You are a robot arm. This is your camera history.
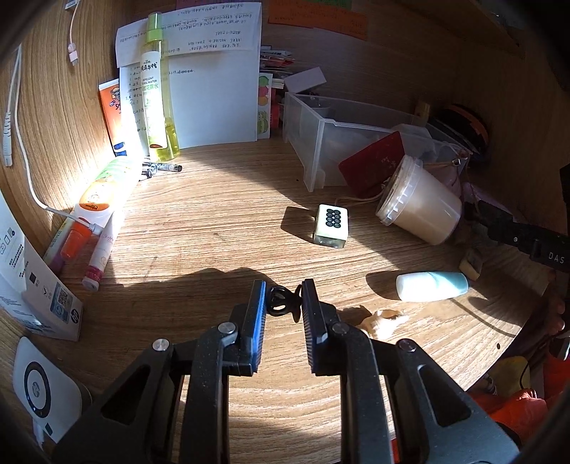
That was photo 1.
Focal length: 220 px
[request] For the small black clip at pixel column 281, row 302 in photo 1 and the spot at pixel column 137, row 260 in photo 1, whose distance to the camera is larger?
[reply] the spot at pixel column 137, row 260 in photo 1
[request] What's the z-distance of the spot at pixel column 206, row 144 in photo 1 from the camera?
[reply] ~30.4 cm
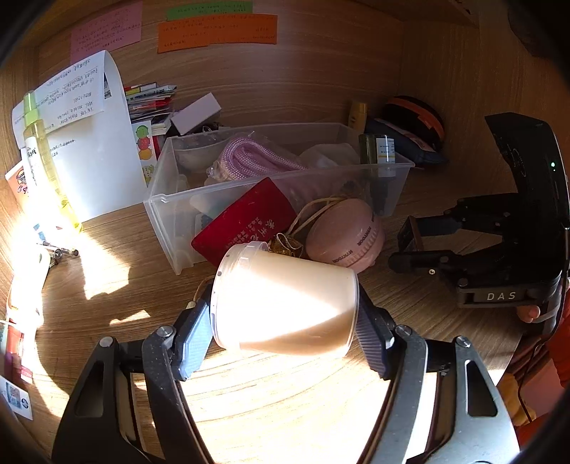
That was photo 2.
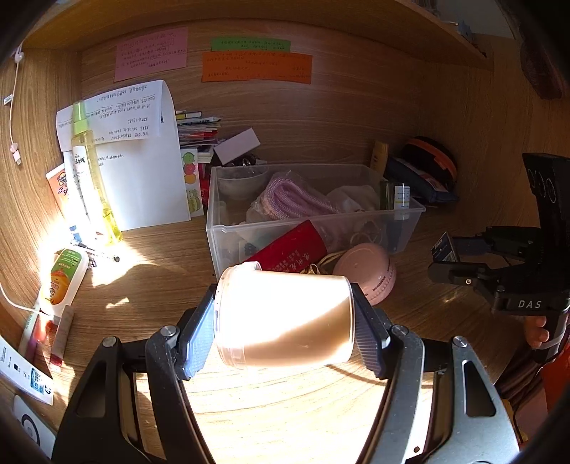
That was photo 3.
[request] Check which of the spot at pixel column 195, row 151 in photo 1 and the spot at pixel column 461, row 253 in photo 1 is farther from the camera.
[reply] the spot at pixel column 195, row 151 in photo 1
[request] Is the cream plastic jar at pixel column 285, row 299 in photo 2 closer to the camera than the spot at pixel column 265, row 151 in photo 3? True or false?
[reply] true
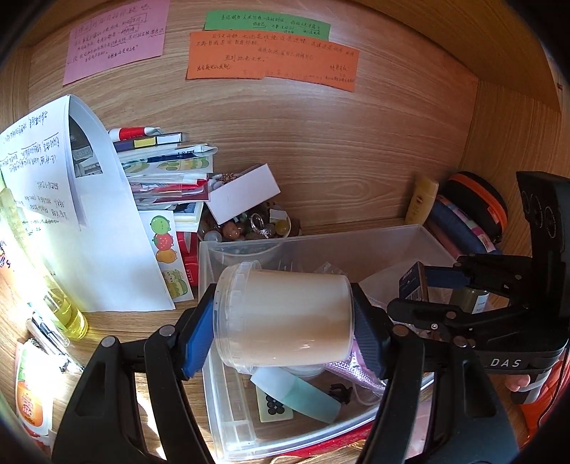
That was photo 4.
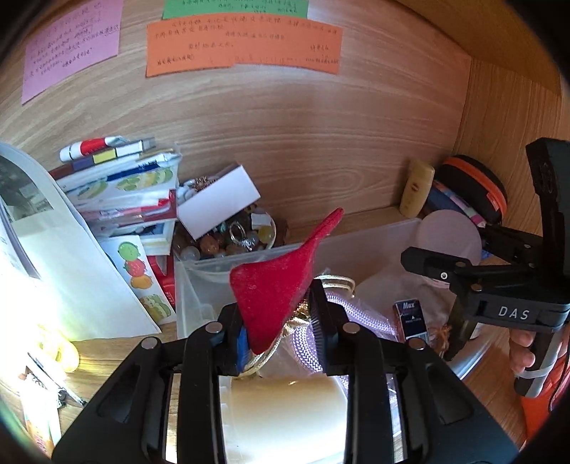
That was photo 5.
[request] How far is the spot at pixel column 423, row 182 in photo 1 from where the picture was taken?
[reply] ~14.7 cm
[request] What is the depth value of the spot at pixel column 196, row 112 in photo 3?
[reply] ~29.8 cm
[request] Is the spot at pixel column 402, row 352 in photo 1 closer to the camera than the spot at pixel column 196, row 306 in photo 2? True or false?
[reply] true
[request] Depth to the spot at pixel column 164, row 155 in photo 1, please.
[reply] ~25.8 cm
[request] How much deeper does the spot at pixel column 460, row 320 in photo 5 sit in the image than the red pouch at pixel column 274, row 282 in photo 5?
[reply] ~4.3 cm
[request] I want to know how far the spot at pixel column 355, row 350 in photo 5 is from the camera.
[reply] ~6.5 cm
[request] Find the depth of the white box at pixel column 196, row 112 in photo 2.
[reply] ~26.5 cm
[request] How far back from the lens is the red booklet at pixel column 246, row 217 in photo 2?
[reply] ~15.5 cm
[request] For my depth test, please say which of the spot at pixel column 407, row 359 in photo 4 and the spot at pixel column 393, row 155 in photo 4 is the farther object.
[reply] the spot at pixel column 393, row 155 in photo 4
